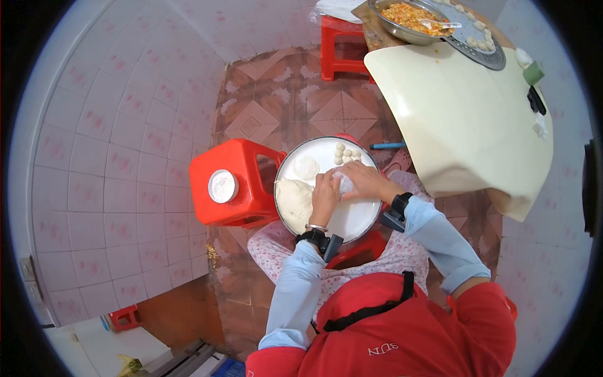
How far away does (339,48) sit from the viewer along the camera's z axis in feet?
3.784

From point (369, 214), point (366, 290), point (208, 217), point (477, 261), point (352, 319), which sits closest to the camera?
point (477, 261)

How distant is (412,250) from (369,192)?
232mm

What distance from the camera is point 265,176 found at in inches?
40.73

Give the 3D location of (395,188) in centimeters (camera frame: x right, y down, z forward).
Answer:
(22.0, -0.1, 42.7)

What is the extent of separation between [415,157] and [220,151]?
2.166ft

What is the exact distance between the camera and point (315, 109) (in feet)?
3.733

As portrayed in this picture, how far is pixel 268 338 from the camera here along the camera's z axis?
239mm

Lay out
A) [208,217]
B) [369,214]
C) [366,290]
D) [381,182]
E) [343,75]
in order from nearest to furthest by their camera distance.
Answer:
[366,290] < [381,182] < [369,214] < [208,217] < [343,75]

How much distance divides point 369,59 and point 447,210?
1.022 m

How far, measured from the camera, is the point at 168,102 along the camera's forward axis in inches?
31.75

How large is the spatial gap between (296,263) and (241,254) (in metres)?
0.932

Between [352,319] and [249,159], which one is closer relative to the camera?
[352,319]

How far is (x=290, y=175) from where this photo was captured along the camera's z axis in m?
0.610

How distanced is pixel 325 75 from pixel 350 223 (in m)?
0.997

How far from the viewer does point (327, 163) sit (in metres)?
0.596

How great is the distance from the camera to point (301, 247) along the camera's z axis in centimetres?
40.5

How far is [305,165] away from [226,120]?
95.6cm

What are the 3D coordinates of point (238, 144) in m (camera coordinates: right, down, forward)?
(-0.244, -0.167, 0.683)

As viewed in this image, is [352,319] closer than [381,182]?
Yes

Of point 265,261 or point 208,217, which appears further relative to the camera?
point 208,217

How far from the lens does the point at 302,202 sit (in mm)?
553

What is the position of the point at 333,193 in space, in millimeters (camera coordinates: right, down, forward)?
(72, 10, 474)
